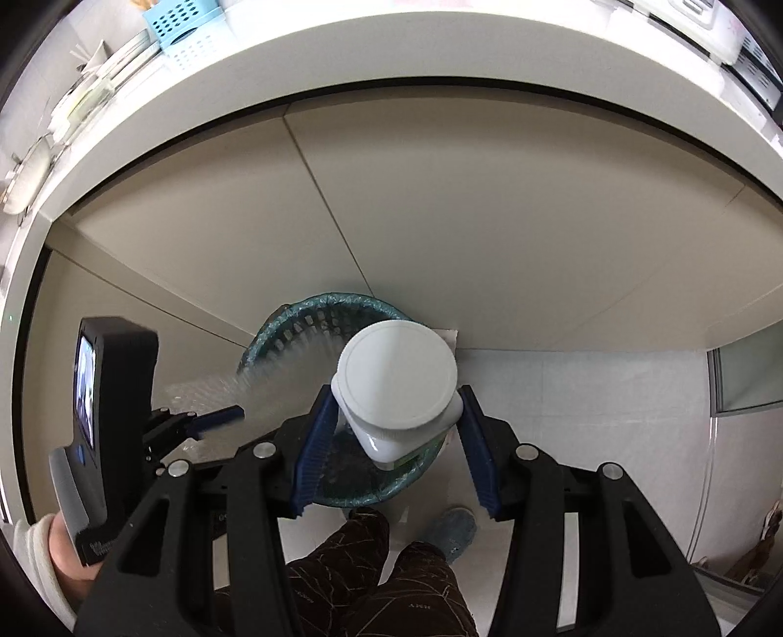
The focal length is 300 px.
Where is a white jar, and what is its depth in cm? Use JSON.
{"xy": [399, 378], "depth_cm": 8.8}
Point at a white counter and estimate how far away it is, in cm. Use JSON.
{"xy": [343, 64], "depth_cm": 10.0}
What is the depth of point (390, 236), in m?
0.277
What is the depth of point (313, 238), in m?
0.288
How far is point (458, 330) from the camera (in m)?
0.558
